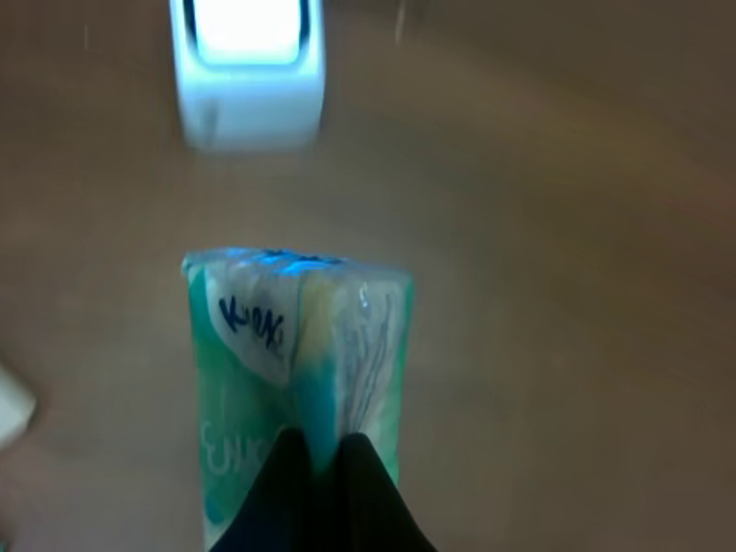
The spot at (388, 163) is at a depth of 14.0 inches.
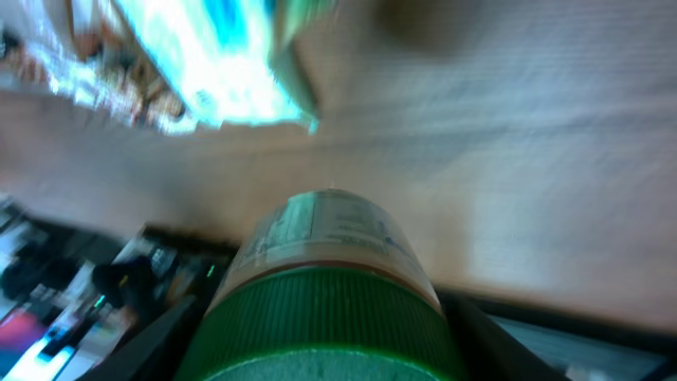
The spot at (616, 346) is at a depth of 9.9 inches.
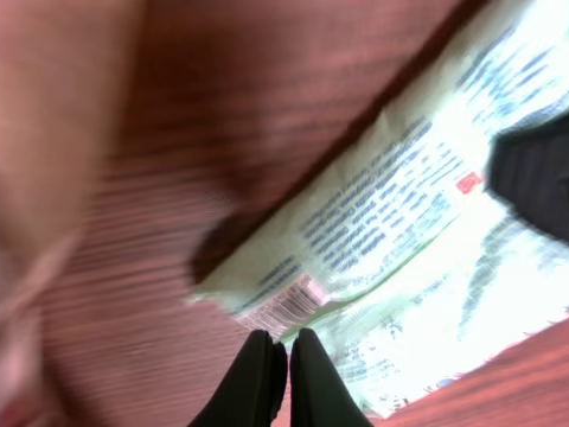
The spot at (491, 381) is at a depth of 6.7 inches.
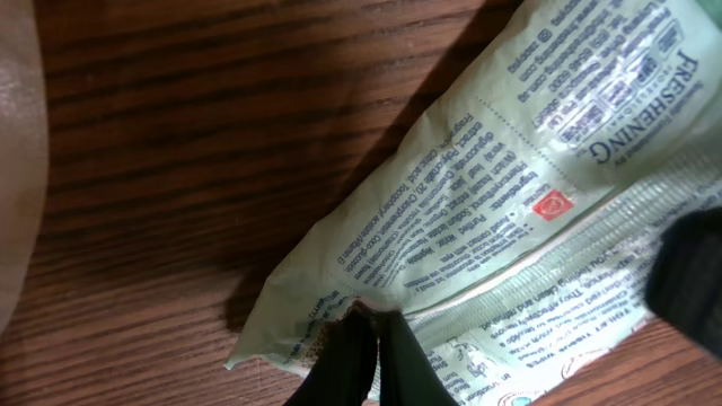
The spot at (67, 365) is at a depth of 3.7 inches.
